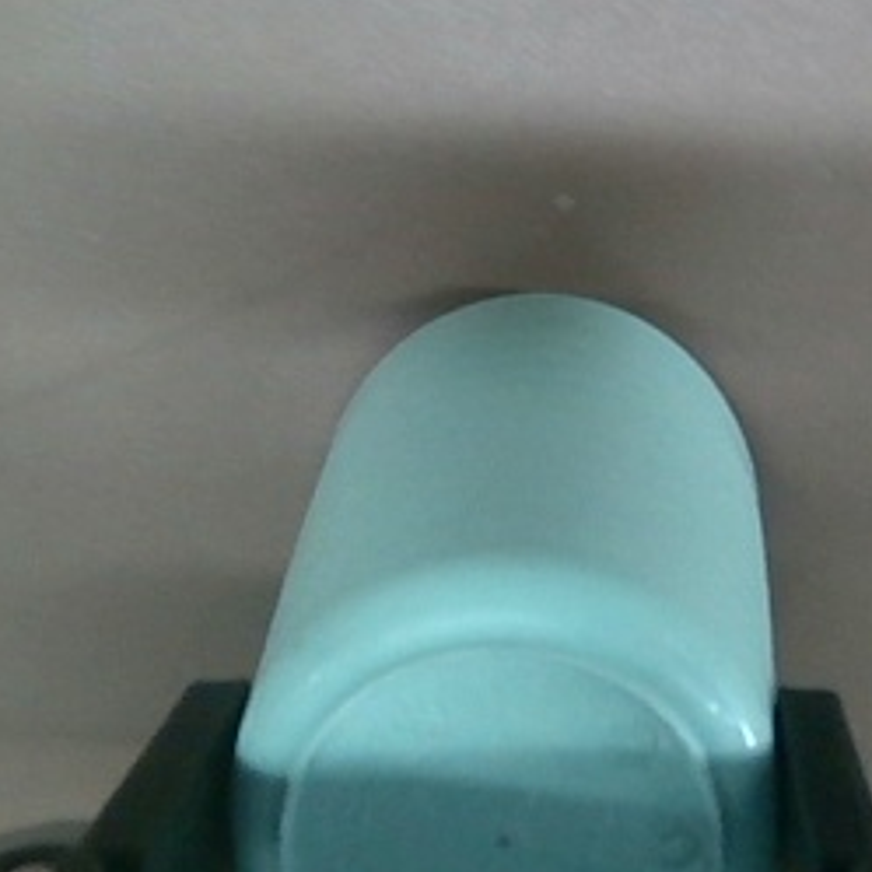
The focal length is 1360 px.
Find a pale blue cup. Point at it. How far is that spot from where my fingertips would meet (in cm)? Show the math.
Where the fingertips would meet: at (522, 758), depth ≈ 16.4 cm
Pale blue cup: at (506, 751), depth ≈ 13.2 cm
Forward = object depth - fingertip depth = 13.2 - 16.4 = -3.2 cm
Right of the fingertips ≈ 0.1 cm
Down from the fingertips ≈ -1.2 cm
Total distance = √(forward² + right² + down²) = √((-3.2)² + 0.1² + (-1.2)²) = 3.4 cm
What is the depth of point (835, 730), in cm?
14.4
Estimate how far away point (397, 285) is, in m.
0.213
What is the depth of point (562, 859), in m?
0.134
